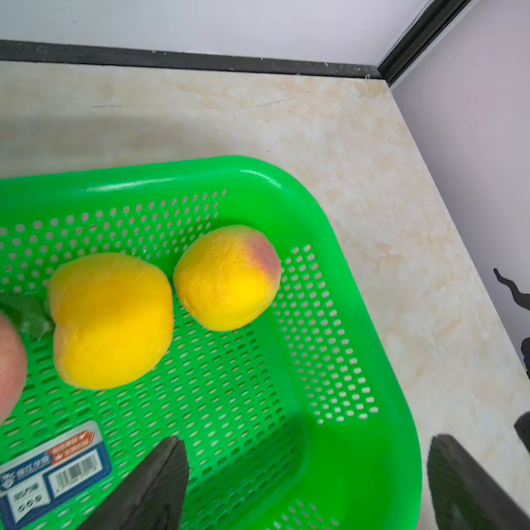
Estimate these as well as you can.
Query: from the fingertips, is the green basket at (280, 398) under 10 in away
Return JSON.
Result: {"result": true}
